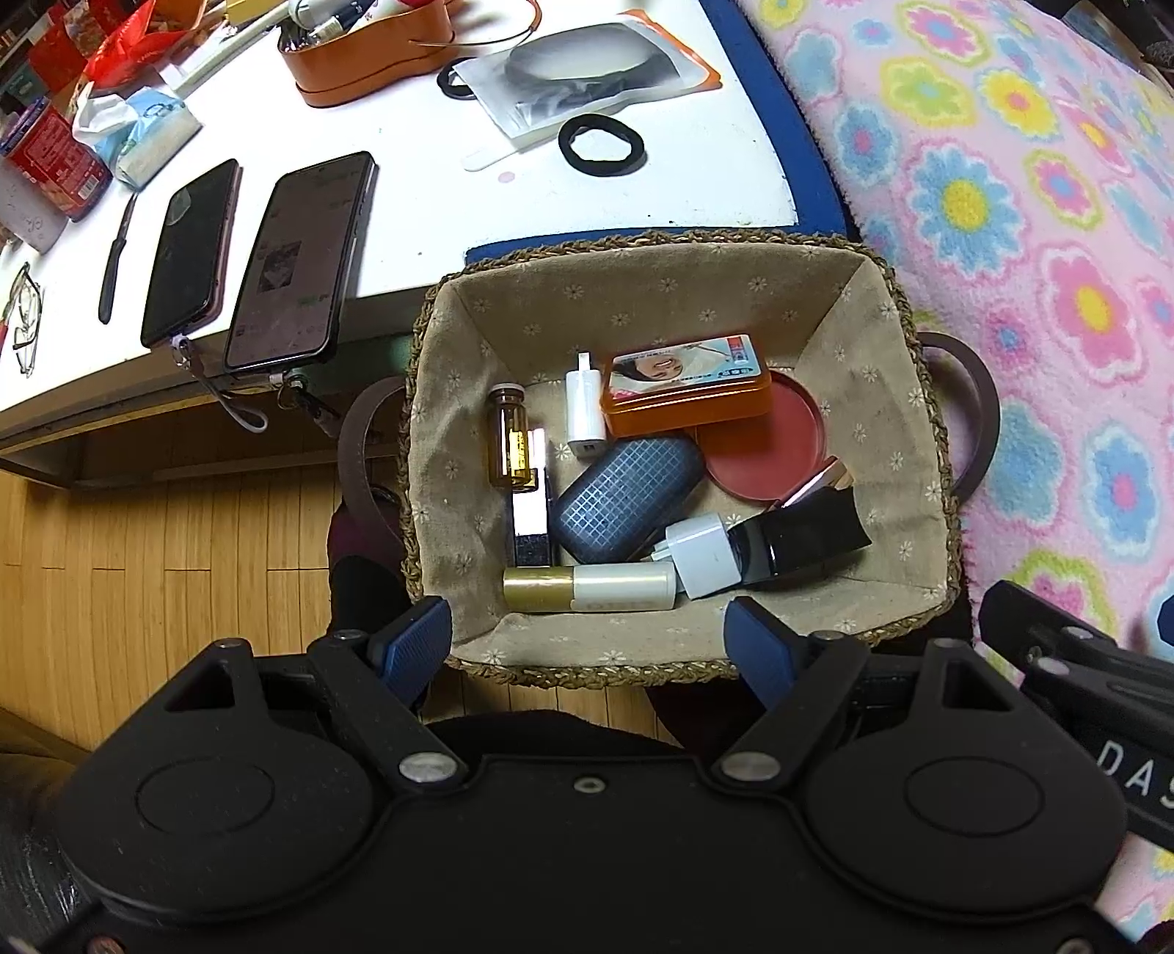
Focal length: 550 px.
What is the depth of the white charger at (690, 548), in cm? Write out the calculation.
Physical size: about 4.0 cm
Endpoints: (681, 522), (708, 595)
Size in the image = sqrt((708 - 681)^2 + (595 - 522)^2) = 78 px
Depth = focal length * physical size / size in the image = 550 * 4.0 / 78 = 28.2 cm
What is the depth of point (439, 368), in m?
0.24
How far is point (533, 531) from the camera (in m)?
0.28
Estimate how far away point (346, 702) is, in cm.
7.3
